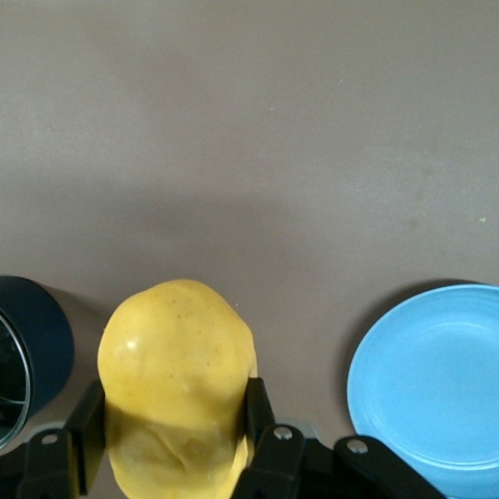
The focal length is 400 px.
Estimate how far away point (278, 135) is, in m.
0.375
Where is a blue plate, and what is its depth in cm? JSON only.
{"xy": [442, 371], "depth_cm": 36.1}
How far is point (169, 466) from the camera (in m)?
0.130
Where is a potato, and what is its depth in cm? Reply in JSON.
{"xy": [176, 359], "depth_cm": 12.9}
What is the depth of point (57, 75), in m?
0.415
